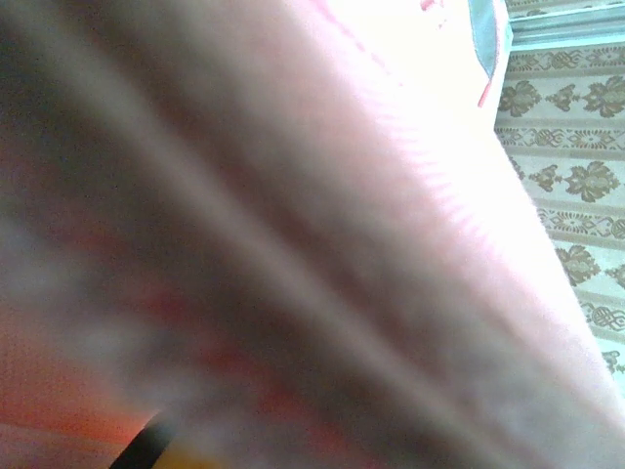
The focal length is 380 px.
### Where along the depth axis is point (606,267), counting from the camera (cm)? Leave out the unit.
59.1

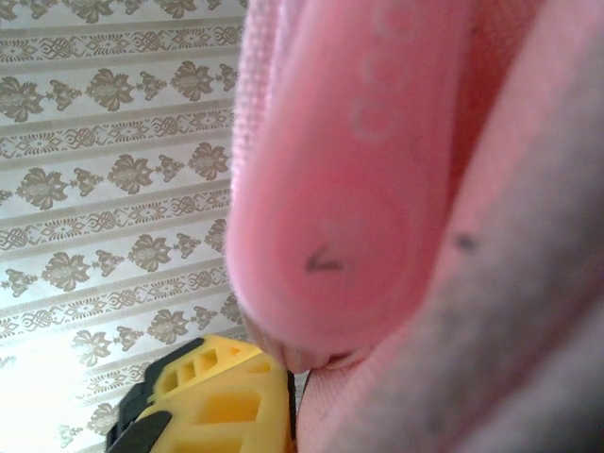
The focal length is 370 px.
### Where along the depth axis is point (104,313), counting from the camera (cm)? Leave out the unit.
63.9

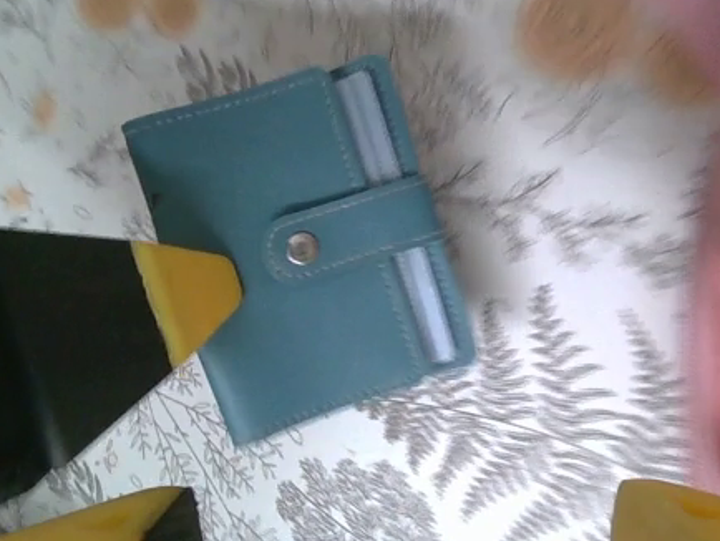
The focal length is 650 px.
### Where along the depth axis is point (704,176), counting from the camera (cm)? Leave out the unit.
20.3

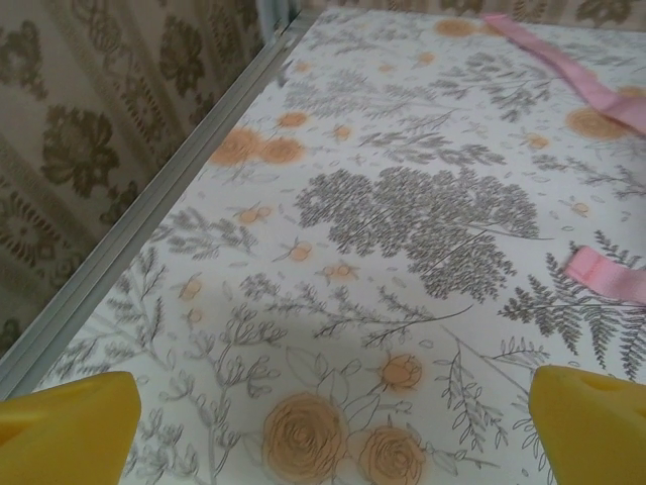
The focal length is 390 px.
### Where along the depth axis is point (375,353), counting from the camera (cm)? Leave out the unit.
20.4

